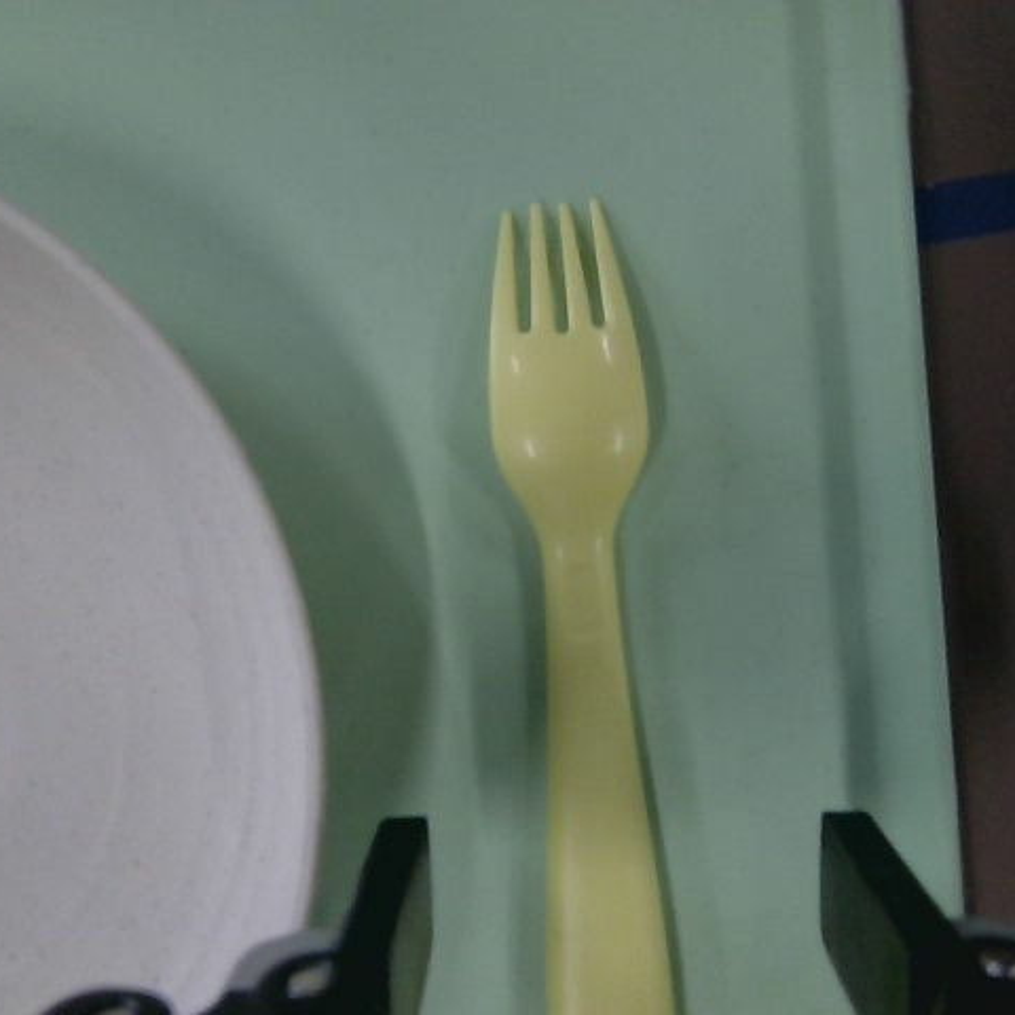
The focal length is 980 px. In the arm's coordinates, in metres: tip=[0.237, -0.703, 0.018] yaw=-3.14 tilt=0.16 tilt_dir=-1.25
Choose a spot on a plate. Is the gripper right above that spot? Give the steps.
Plate: at (96, 698)
Where the gripper would land: (622, 851)
Error right in the picture: about -0.093 m
Error up in the picture: about 0.026 m
Picture right, in the arm's axes = (cos(yaw), sin(yaw)) = (cos(-3.14), sin(-3.14)) = (-1.000, -0.002)
Picture up, in the arm's axes = (-sin(yaw), cos(yaw)) = (0.002, -1.000)
Move = error right * picture right + error up * picture up = -0.093 * (-1.000, -0.002) + 0.026 * (0.002, -1.000) = (0.093, -0.026) m
Goal = tip + move = (0.237, -0.703) + (0.093, -0.026) = (0.330, -0.729) m
Length of the move = sqrt(0.093^2 + (-0.026)^2) = 0.097 m
Lined up (within 0.02 m)? 0.097 >= 0.02, so no
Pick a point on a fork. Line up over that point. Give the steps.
Fork: at (567, 390)
Where the gripper would land: (622, 851)
Error right in the picture: about -0.008 m
Error up in the picture: about 0.078 m
Picture right, in the arm's axes = (cos(yaw), sin(yaw)) = (cos(-3.14), sin(-3.14)) = (-1.000, -0.002)
Picture up, in the arm's axes = (-sin(yaw), cos(yaw)) = (0.002, -1.000)
Move = error right * picture right + error up * picture up = -0.008 * (-1.000, -0.002) + 0.078 * (0.002, -1.000) = (0.008, -0.078) m
Goal = tip + move = (0.237, -0.703) + (0.008, -0.078) = (0.245, -0.781) m
Length of the move = sqrt(0.008^2 + (-0.078)^2) = 0.078 m
Lined up before moving (within 0.02 m)? 0.078 >= 0.02, so no
